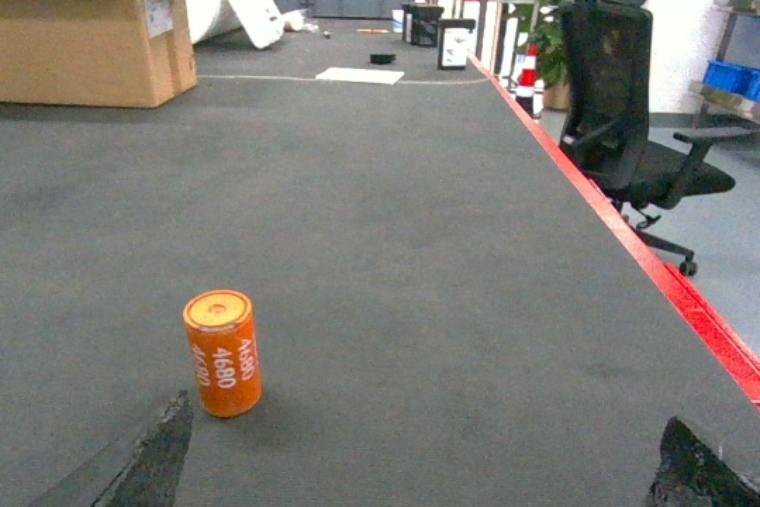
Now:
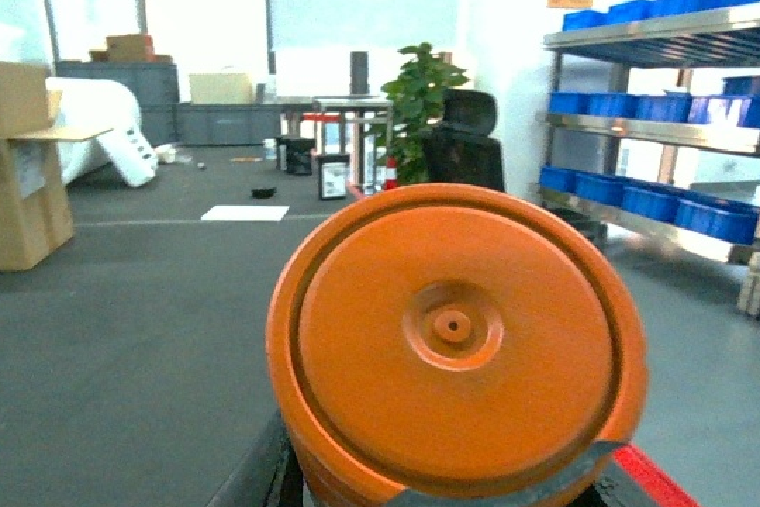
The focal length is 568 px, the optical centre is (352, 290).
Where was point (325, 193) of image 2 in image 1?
[444, 62]
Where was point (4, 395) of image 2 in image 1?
[120, 193]
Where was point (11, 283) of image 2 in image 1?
[138, 117]
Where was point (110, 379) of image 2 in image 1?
[207, 192]
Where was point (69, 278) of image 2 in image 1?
[187, 116]
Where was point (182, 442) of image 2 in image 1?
[259, 241]
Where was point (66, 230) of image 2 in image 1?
[190, 77]
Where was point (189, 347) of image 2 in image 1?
[281, 175]
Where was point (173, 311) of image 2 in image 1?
[273, 148]
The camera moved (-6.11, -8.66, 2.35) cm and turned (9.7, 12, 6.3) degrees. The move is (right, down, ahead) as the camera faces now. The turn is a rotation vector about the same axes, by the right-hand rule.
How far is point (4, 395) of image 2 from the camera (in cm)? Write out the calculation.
Match in image 1: (120, 193)
Lens distortion: small
Without the rotation = (120, 193) rotated by (-9.7, -12, -6.3) degrees = (-36, 320)
Shift in y = 320 - 395 = -75 px
Pixels from centre = 320 - 290 = 30 px
Depth = (focal length * move down - pixels from centre * move ahead) / shift = (568 * (-8.66) - 30 * 2.35) / (-75) = (-4918.88 - 70.5) / (-75) = -4989.38 / (-75) = 66.5 cm
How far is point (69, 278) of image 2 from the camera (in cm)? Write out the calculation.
Match in image 1: (187, 116)
Lens distortion: small
Without the rotation = (187, 116) rotated by (-9.7, -12, -6.3) degrees = (42, 233)
Shift in y = 233 - 278 = -45 px
Pixels from centre = 233 - 290 = -57 px
Depth = (focal length * move down - pixels from centre * move ahead) / shift = (568 * (-8.66) - (-57) * 2.35) / (-45) = (-4918.88 - (-133.95)) / (-45) = -4784.93 / (-45) = 106.3 cm
